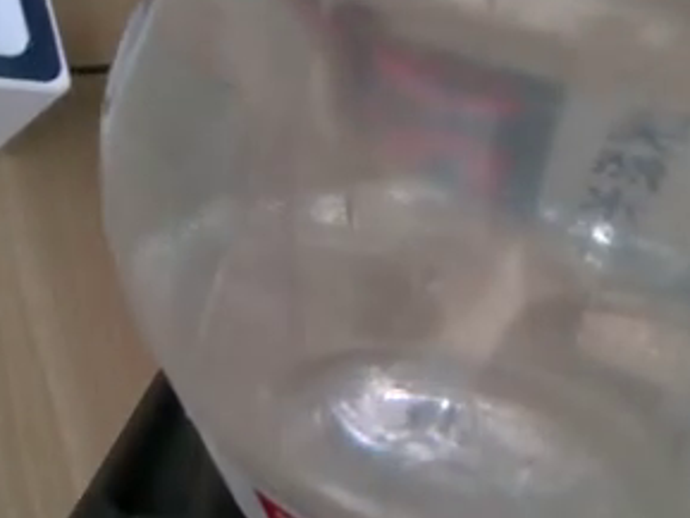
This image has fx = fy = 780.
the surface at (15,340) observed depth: 39 cm
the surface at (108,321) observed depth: 44 cm
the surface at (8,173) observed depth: 42 cm
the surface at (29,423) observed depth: 38 cm
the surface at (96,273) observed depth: 44 cm
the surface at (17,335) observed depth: 39 cm
